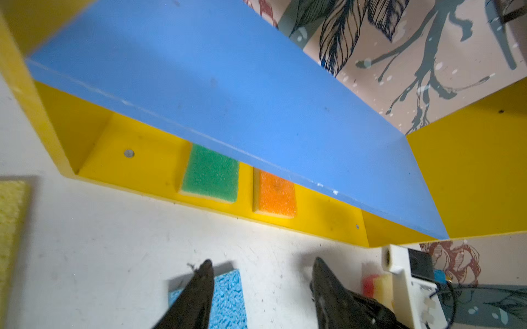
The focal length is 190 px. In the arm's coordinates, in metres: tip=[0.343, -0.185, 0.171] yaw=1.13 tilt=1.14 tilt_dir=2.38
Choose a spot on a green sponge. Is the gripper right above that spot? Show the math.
Green sponge: pixel (211, 174)
Where the gripper would land: (181, 279)
Gap right in the picture: about 0.004 m
Gap up in the picture: about 0.106 m
Picture right, in the arm's axes = (cos(yaw), sin(yaw)) = (cos(1.13), sin(1.13)) = (0.427, 0.904)
Picture up, in the arm's axes = (-sin(yaw), cos(yaw)) = (-0.904, 0.427)
Move = gap right * picture right + gap up * picture up = 0.004 * (0.427, 0.904) + 0.106 * (-0.904, 0.427) = (-0.094, 0.049) m
Goal = tip + move = (0.343, -0.185) + (-0.094, 0.049) = (0.249, -0.136) m
Length of the move = sqrt((-0.094)^2 + 0.049^2) = 0.106 m
Lined up (within 0.02 m)? 0.106 >= 0.02, so no
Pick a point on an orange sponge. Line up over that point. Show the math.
Orange sponge: pixel (273, 196)
Where the gripper would land: (181, 279)
Gap right in the picture: about 0.101 m
Gap up in the picture: about 0.098 m
Picture right, in the arm's axes = (cos(yaw), sin(yaw)) = (cos(1.13), sin(1.13)) = (0.427, 0.904)
Picture up, in the arm's axes = (-sin(yaw), cos(yaw)) = (-0.904, 0.427)
Move = gap right * picture right + gap up * picture up = 0.101 * (0.427, 0.904) + 0.098 * (-0.904, 0.427) = (-0.045, 0.133) m
Goal = tip + move = (0.343, -0.185) + (-0.045, 0.133) = (0.298, -0.052) m
Length of the move = sqrt((-0.045)^2 + 0.133^2) = 0.140 m
Already lined up (within 0.02 m)? 0.140 >= 0.02, so no
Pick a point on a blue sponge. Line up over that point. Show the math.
Blue sponge: pixel (227, 309)
Where the gripper would land: (181, 279)
Gap right in the picture: about 0.050 m
Gap up in the picture: about -0.026 m
Picture right, in the arm's axes = (cos(yaw), sin(yaw)) = (cos(1.13), sin(1.13)) = (0.427, 0.904)
Picture up, in the arm's axes = (-sin(yaw), cos(yaw)) = (-0.904, 0.427)
Move = gap right * picture right + gap up * picture up = 0.050 * (0.427, 0.904) + (-0.026) * (-0.904, 0.427) = (0.045, 0.034) m
Goal = tip + move = (0.343, -0.185) + (0.045, 0.034) = (0.388, -0.151) m
Length of the move = sqrt(0.045^2 + 0.034^2) = 0.056 m
Already lined up (within 0.02 m)? 0.056 >= 0.02, so no
